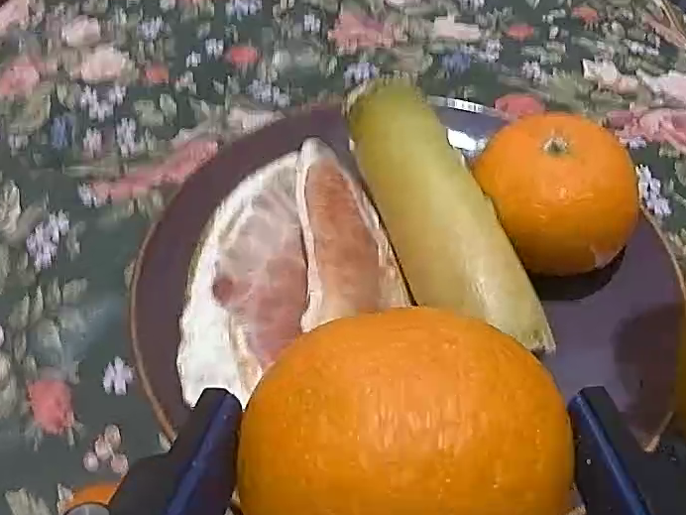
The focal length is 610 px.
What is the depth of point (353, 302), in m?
0.177
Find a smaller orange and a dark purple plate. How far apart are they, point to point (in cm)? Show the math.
Smaller orange: pixel (556, 193), depth ≈ 19.8 cm
Dark purple plate: pixel (616, 318), depth ≈ 21.0 cm
Difference in the image plane ≈ 5.0 cm
Depth difference = 21.0 - 19.8 = 1.2 cm
Total distance = √(difference in the image plane² + depth difference²) = √(5.0² + 1.2²) = 5.1 cm
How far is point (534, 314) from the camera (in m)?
0.178
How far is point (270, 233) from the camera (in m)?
0.204
